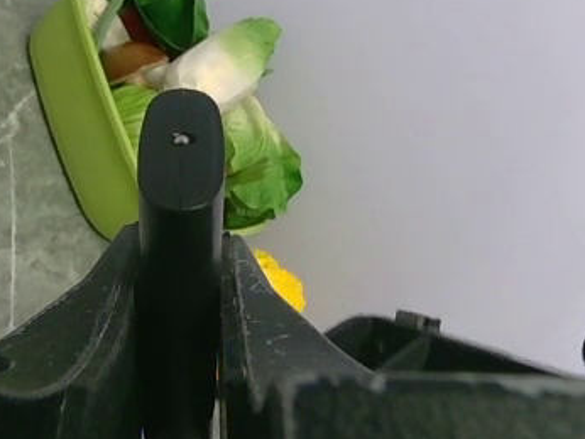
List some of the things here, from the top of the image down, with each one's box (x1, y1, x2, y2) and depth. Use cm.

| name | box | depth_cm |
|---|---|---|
| brown onion | [100, 42, 167, 84] | 62.5 |
| green cabbage | [112, 84, 157, 162] | 58.2 |

